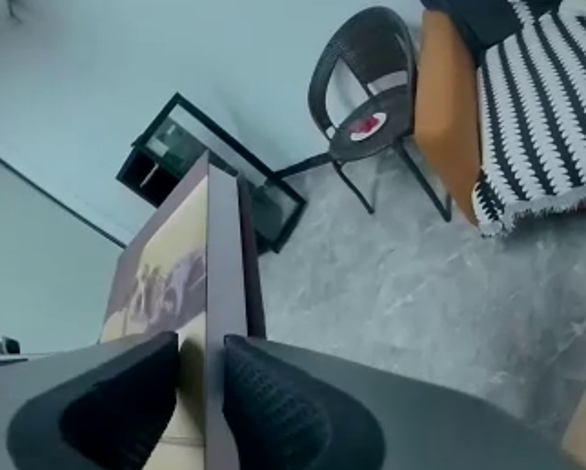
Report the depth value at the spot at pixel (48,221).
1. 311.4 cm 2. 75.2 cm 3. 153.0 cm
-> 3. 153.0 cm
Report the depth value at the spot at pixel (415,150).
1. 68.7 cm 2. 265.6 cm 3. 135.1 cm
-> 3. 135.1 cm
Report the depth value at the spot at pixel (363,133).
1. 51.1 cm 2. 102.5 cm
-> 2. 102.5 cm
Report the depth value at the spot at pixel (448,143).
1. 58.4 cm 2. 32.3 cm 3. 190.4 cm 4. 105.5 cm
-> 1. 58.4 cm
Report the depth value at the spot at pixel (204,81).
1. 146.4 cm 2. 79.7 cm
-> 1. 146.4 cm
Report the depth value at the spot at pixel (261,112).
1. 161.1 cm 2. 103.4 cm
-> 1. 161.1 cm
